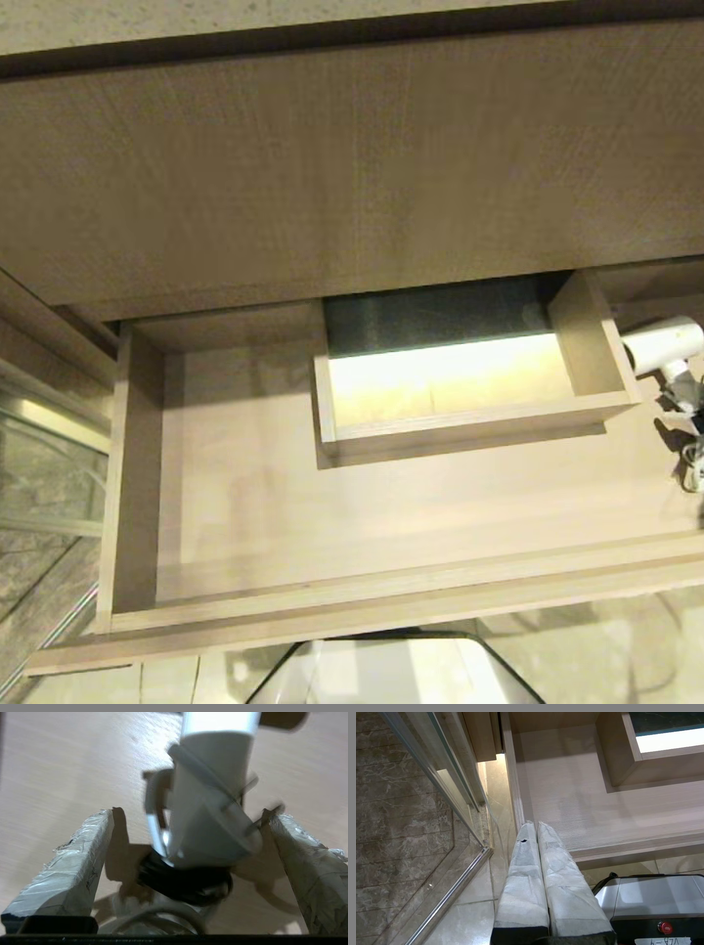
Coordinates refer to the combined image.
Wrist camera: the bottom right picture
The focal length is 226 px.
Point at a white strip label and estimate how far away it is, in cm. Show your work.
Location: (663, 942)
Edge pixels: (635, 943), (691, 942)
Apparent span = √((691 - 635)² + (943 - 942)²) = 56 px
Real span ≈ 12.8 cm
Depth = focal length × real span / apparent span = 226 × 12.8 / 56 = 51.7 cm
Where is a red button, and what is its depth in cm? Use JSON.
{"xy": [665, 927], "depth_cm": 51.5}
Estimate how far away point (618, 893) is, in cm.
53.5
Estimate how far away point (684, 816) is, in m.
0.566
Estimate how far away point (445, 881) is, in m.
0.768
